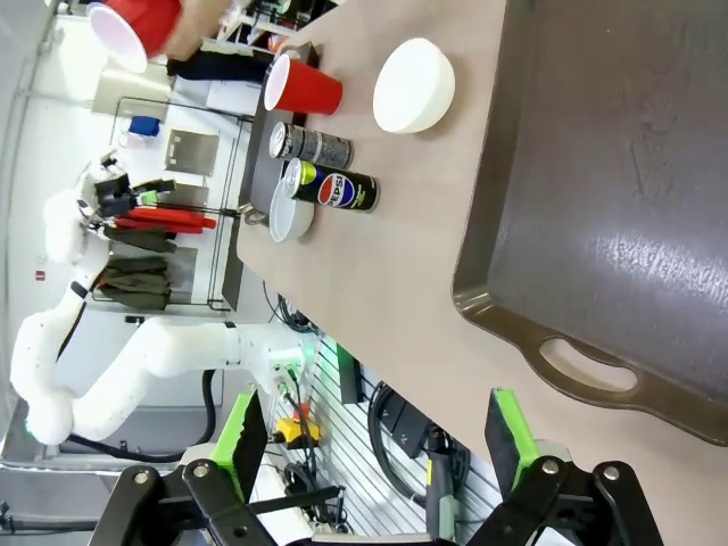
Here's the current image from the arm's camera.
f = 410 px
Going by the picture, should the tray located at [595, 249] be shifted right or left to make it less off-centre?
left
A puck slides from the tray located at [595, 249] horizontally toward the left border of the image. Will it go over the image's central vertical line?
yes
